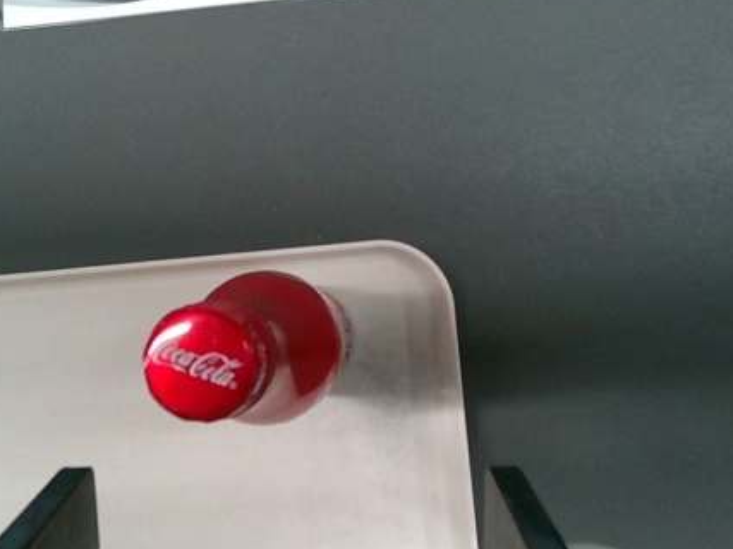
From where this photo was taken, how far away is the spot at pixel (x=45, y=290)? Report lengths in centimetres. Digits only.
33.0
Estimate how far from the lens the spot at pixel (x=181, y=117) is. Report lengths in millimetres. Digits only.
336
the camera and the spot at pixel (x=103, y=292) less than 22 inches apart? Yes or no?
Yes
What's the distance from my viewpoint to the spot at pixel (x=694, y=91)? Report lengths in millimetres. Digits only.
336
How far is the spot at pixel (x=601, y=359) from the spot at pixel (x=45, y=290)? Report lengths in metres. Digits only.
0.280
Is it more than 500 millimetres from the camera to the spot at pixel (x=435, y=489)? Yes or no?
No
